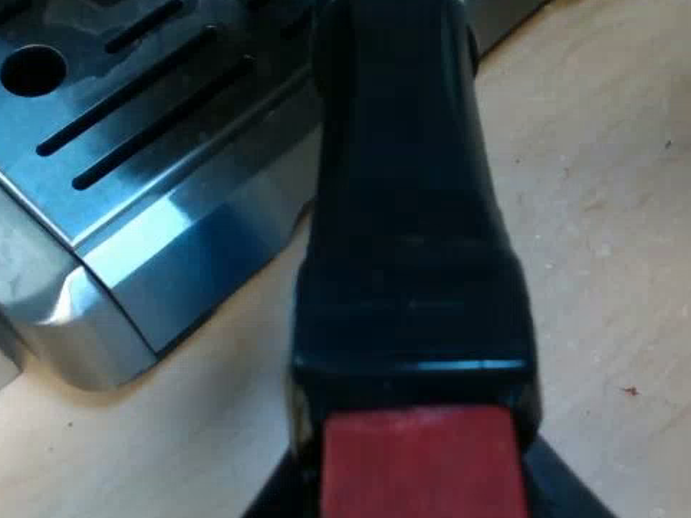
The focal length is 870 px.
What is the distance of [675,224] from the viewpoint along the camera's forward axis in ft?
1.031

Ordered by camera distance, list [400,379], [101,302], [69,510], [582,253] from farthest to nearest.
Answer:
[582,253]
[69,510]
[101,302]
[400,379]

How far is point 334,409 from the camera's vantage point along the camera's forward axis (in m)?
0.088

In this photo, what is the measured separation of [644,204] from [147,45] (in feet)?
0.594

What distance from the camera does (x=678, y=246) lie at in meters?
0.310

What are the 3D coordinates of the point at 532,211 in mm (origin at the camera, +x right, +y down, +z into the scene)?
(68, -17, 316)

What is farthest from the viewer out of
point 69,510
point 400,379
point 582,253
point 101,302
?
point 582,253

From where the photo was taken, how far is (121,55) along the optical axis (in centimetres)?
27.0

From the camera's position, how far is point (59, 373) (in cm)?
25.9

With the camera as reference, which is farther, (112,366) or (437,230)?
(112,366)

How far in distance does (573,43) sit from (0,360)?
24.3 cm

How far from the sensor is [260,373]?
0.283 meters

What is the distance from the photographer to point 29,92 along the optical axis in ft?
0.872

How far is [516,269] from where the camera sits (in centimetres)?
9.5

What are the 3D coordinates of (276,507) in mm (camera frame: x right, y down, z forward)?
(-7, 27, 93)

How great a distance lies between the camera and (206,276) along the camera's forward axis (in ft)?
0.874

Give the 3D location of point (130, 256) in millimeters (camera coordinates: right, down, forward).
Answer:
(-59, -1, 243)

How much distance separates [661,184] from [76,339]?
21.3cm

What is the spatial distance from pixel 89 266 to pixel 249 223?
0.051 m

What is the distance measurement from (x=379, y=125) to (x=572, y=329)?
0.201m

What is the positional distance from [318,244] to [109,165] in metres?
0.169

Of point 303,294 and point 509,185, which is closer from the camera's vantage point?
point 303,294
